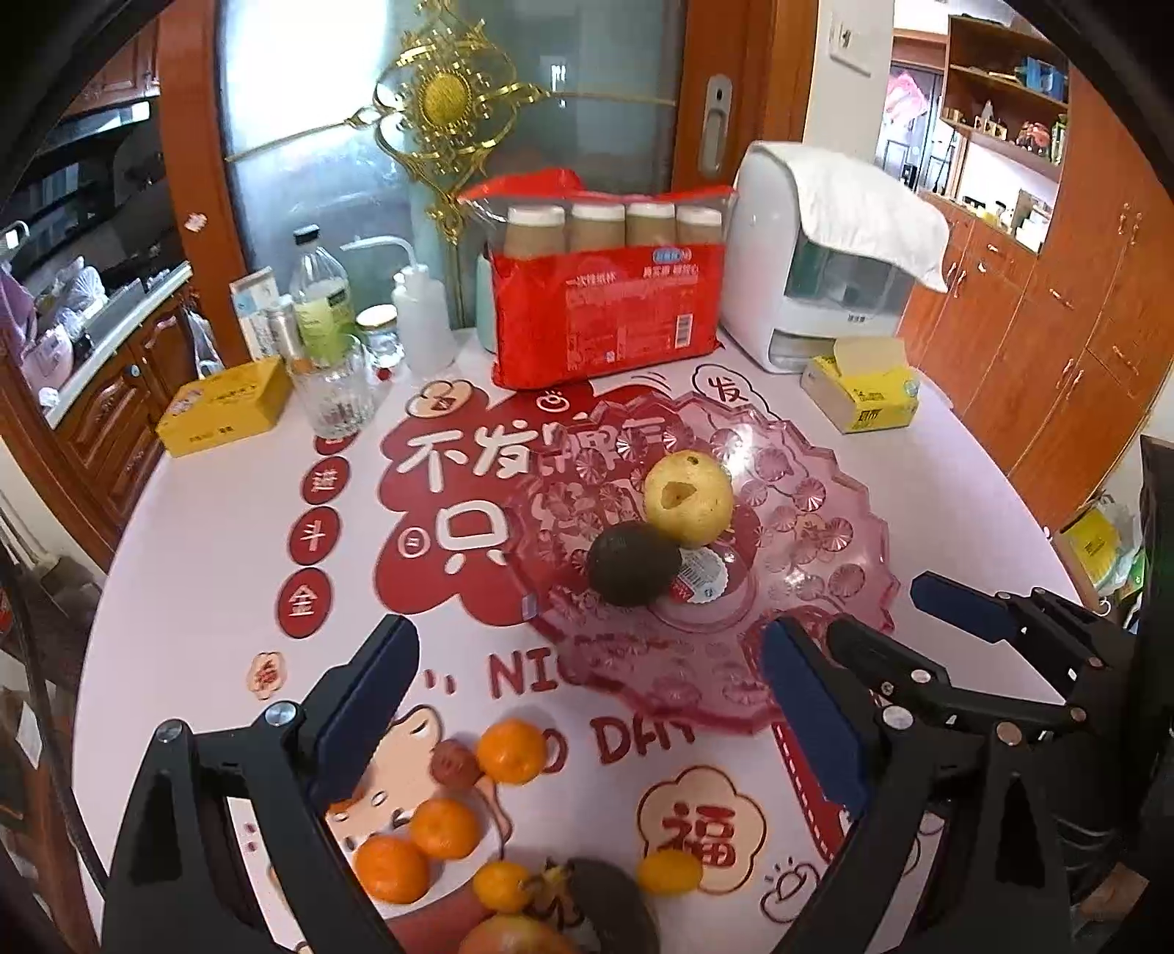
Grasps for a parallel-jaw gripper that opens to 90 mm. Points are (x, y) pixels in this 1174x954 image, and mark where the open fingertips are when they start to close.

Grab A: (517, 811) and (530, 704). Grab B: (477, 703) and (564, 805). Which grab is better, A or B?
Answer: B

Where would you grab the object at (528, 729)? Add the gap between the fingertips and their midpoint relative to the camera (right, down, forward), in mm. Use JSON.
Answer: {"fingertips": [[473, 782], [555, 727]], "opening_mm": 63, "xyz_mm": [-42, 156, 239]}

